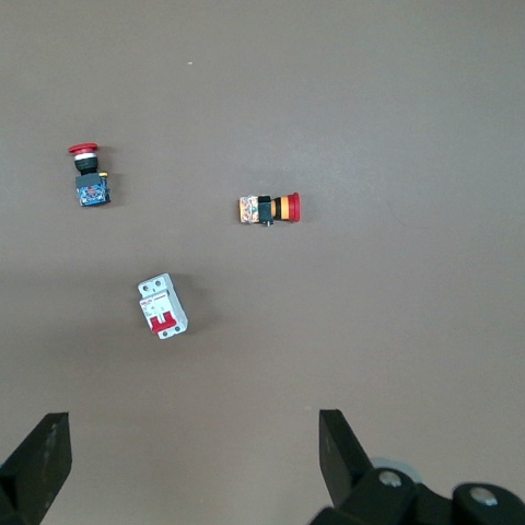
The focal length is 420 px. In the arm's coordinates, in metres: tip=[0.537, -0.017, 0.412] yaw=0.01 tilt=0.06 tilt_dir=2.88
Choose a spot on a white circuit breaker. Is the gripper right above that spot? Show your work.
White circuit breaker: at (162, 306)
Going straight down, the gripper lands at: (227, 277)
Offset right in the image ~ -0.078 m
Offset up in the image ~ -0.028 m
Image right, in the arm's axes = (cos(yaw), sin(yaw)) = (cos(0.01), sin(0.01)) = (1.000, 0.010)
Image up, in the arm's axes = (-sin(yaw), cos(yaw)) = (-0.010, 1.000)
Move = offset right * image right + offset up * image up = -0.078 * (1.000, 0.010) + (-0.028) * (-0.010, 1.000) = (-0.078, -0.029) m
Target = tip + move = (0.537, -0.017) + (-0.078, -0.029) = (0.459, -0.046) m
Length of the move = sqrt((-0.078)**2 + (-0.029)**2) = 0.083 m
Lined up (within 0.02 m)? 0.083 >= 0.02, so no
